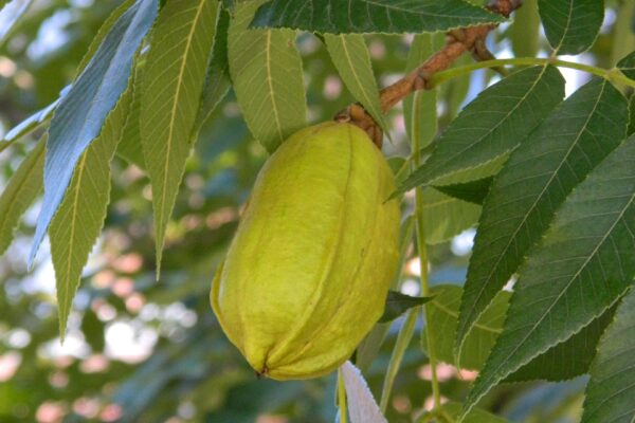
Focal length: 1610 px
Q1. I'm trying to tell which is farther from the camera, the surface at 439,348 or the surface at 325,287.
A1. surface at 439,348

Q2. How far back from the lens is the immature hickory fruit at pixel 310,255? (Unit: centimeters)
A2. 32.9

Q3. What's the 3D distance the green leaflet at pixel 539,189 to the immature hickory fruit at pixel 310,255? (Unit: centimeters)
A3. 4.9

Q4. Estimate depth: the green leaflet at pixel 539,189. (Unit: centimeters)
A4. 33.1

